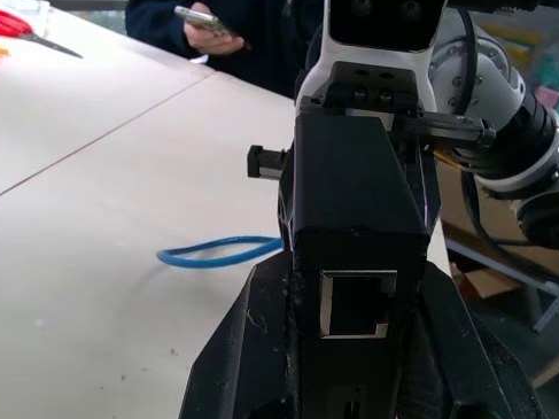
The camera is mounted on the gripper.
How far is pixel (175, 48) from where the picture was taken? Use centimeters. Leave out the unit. 84.7
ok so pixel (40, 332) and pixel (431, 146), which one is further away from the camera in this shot pixel (40, 332)
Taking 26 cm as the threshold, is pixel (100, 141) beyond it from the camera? yes
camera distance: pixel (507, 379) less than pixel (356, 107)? yes
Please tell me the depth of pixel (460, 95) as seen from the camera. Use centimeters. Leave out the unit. 24.8
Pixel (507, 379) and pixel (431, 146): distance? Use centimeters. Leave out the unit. 11.6
